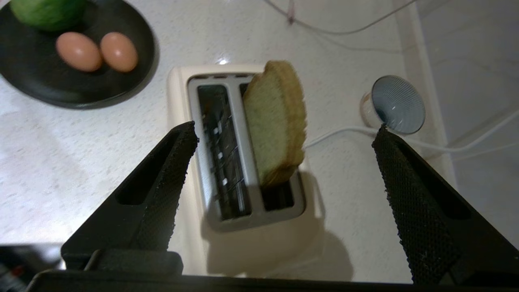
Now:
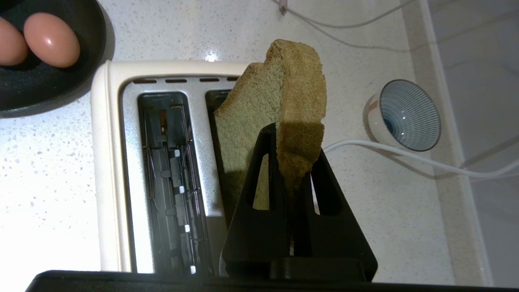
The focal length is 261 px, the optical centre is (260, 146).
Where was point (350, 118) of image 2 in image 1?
[348, 109]
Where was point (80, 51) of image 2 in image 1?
[138, 59]
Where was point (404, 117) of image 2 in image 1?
[394, 107]
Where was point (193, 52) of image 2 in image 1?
[219, 57]
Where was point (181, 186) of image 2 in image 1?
[226, 143]
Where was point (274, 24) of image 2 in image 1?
[283, 33]
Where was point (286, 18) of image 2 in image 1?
[293, 27]
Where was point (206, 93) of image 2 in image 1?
[240, 85]
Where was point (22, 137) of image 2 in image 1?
[98, 123]
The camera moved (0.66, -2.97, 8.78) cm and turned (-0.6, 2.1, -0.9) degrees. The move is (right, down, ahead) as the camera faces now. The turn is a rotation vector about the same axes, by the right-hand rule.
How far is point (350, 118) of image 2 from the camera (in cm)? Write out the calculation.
Match in image 1: (348, 109)
Lens distortion: small
Corrected for the turn = (348, 109) rotated by (0.6, -2.1, 0.9) degrees = (338, 108)
Parallax in x = 338 − 350 = -12 px
Pixels from centre = 338 − 260 = 78 px
Depth = (focal length × move right − pixels from centre × move ahead) ÷ parallax = (261 × 0.66 − 78 × 8.78) ÷ (-12) = (172.26 − 684.84) ÷ (-12) = -512.58 ÷ (-12) = 42.7 cm
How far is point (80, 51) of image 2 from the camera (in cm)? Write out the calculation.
Match in image 1: (138, 59)
Lens distortion: small
Corrected for the turn = (138, 59) rotated by (0.6, -2.1, 0.9) degrees = (127, 52)
Parallax in x = 127 − 80 = 47 px
Pixels from centre = 127 − 260 = -133 px
Depth = (focal length × move right − pixels from centre × move ahead) ÷ parallax = (261 × 0.66 − (-133) × 8.78) ÷ 47 = (172.26 − (-1167.74)) ÷ 47 = 1340 ÷ 47 = 28.5 cm
